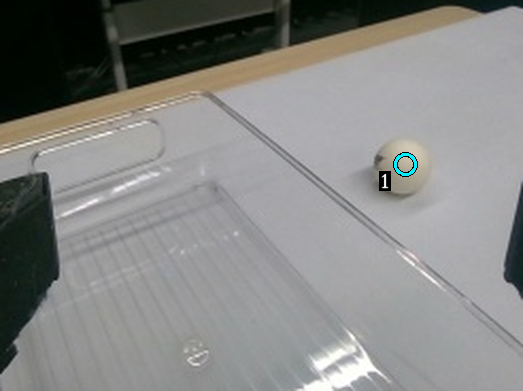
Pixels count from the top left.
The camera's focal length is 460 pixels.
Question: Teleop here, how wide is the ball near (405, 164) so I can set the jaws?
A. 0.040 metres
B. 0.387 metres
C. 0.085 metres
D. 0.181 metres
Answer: A

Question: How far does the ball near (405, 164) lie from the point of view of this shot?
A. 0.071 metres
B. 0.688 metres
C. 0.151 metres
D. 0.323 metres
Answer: D

